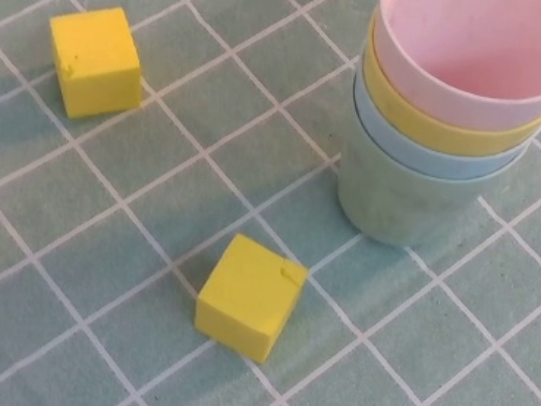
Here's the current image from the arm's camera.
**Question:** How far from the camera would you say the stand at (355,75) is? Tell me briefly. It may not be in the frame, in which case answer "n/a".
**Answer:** n/a

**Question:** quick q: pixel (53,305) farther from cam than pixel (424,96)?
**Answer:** Yes.

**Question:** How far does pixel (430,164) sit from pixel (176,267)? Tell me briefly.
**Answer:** Roughly 131 mm.

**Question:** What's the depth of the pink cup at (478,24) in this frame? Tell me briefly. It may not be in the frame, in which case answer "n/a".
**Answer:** 361 mm.

